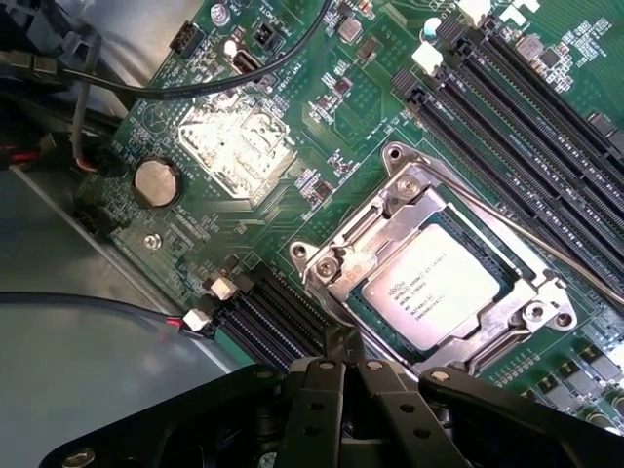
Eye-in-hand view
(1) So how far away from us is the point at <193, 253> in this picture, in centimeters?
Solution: Its depth is about 17.7 cm.
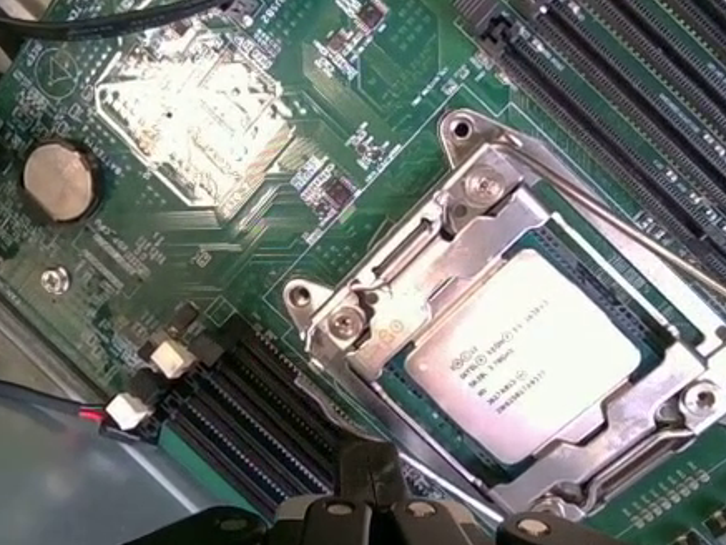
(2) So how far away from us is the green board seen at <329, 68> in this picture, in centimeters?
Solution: Its depth is about 15.4 cm.
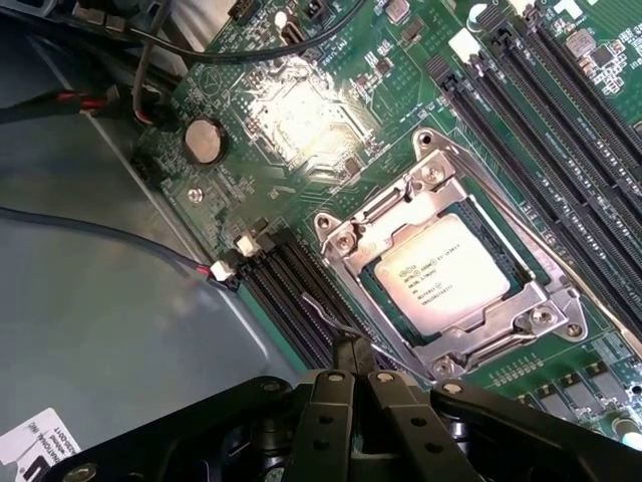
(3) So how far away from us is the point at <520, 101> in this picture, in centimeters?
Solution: Its depth is about 13.9 cm.
